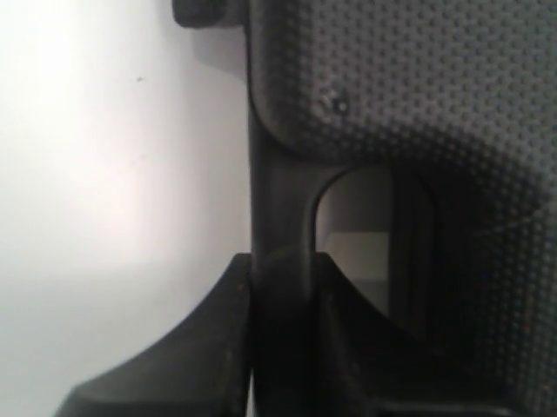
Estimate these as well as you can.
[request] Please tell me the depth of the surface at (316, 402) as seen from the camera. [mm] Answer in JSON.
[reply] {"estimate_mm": 97}
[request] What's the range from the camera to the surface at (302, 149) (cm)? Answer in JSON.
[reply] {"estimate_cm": 7.2}
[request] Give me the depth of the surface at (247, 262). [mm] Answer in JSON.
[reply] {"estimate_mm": 109}
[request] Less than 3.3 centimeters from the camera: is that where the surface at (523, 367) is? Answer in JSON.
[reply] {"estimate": false}
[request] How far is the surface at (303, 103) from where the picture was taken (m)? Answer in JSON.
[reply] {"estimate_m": 0.067}
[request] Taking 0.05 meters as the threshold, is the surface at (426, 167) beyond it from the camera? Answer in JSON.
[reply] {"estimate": true}
